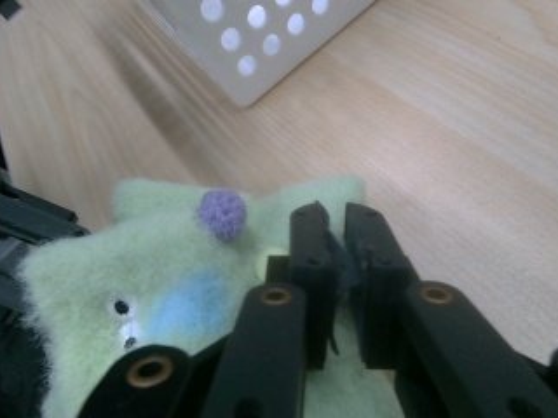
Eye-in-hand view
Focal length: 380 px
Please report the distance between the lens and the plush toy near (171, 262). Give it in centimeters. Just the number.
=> 9.2
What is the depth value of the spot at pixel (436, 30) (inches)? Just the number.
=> 6.8
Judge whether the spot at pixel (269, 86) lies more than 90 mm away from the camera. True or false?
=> true
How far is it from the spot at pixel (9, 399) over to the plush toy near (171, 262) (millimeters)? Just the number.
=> 315
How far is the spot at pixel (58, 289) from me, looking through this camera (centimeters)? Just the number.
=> 8.7
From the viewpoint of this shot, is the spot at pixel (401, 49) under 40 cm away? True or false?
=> true
